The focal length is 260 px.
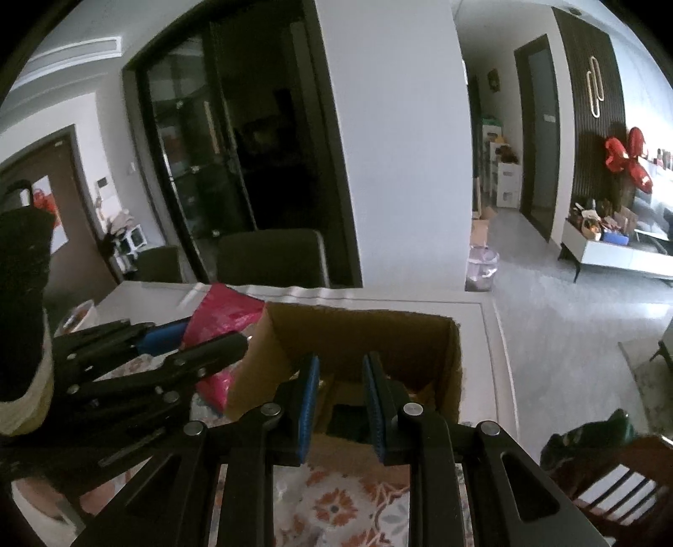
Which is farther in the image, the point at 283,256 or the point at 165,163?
the point at 165,163

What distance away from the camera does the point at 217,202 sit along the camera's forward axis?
157.9cm

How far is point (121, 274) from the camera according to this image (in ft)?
5.845

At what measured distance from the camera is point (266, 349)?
32.5 cm

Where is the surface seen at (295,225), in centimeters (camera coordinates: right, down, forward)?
(-29.0, -41.0, 161.3)

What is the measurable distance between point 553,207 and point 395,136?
6.575 ft

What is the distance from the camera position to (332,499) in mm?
238

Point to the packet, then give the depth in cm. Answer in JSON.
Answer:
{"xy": [223, 316], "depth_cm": 15.3}

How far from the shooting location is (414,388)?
1.089 ft

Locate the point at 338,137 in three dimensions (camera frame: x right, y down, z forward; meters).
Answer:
(-0.011, -0.706, 1.057)

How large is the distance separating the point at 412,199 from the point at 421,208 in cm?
6.0

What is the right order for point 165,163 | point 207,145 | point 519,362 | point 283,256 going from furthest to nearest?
1. point 165,163
2. point 207,145
3. point 519,362
4. point 283,256

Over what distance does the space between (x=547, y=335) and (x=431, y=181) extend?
44.21 inches

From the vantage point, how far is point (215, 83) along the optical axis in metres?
1.042

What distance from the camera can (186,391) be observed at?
0.088 meters

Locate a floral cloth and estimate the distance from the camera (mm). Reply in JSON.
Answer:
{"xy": [336, 505], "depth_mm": 231}

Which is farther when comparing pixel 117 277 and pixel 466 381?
pixel 117 277

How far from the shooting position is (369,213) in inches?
49.81

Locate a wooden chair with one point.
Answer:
(610, 484)

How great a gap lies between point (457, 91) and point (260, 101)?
1.055 meters
